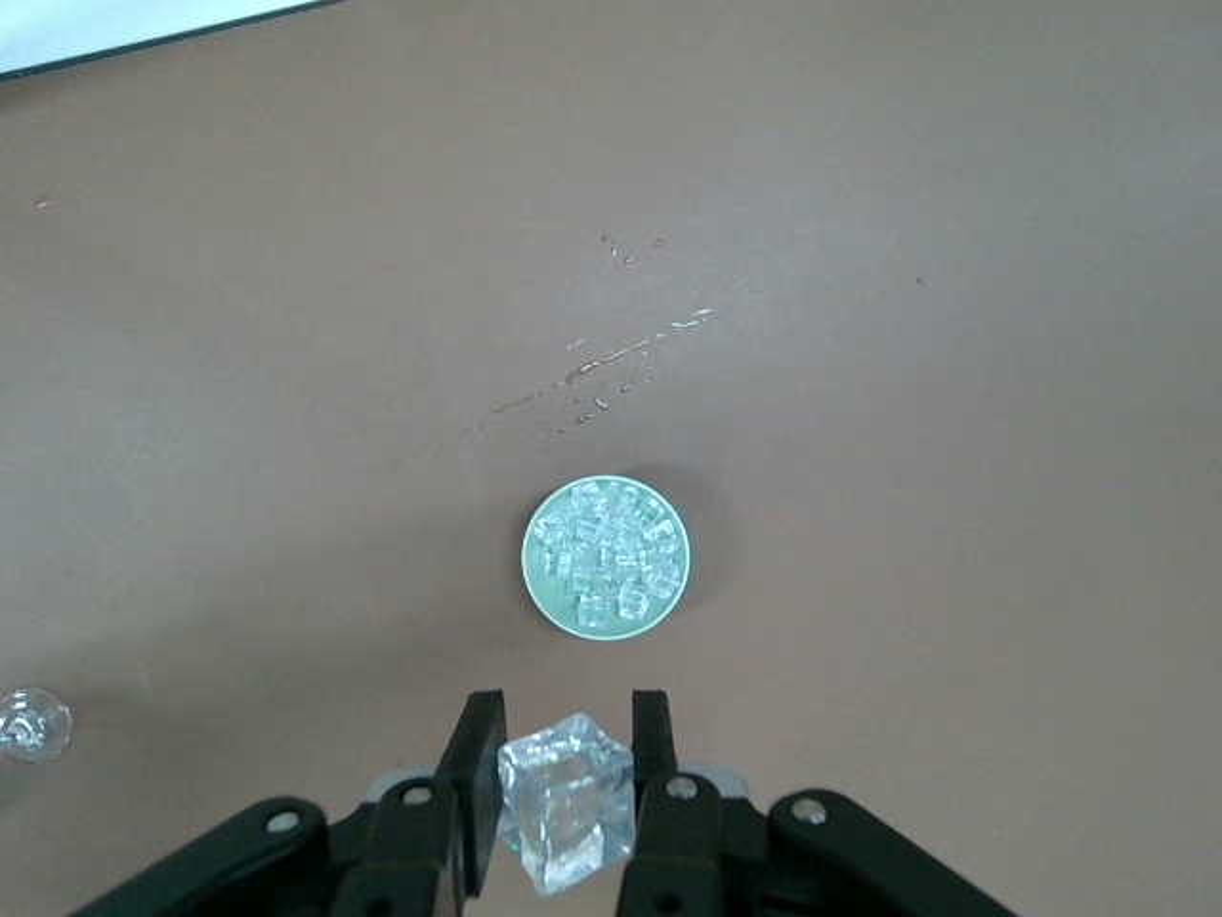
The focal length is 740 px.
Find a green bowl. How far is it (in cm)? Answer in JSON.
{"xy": [548, 593], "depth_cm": 60.6}
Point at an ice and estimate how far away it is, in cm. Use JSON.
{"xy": [566, 774], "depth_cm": 14.9}
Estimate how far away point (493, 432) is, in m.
0.633
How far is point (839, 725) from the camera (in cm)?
66.0
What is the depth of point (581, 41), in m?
0.600
